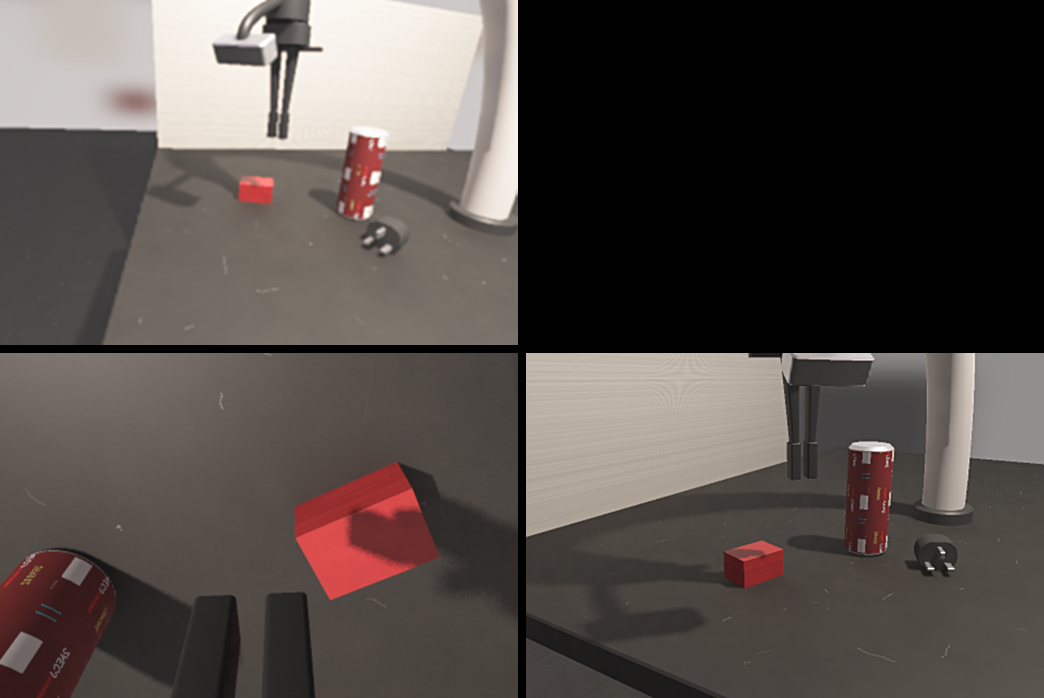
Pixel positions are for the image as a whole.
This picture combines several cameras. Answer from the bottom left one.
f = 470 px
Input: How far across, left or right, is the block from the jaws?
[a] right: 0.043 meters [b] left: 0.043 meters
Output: a
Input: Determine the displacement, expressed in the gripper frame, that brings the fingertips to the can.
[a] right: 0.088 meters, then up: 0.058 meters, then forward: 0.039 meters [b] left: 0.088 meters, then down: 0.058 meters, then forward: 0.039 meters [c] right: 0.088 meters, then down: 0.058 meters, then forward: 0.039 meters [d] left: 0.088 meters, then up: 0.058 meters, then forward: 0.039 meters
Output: b
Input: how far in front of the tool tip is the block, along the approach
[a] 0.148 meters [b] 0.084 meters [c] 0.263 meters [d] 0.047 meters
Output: b
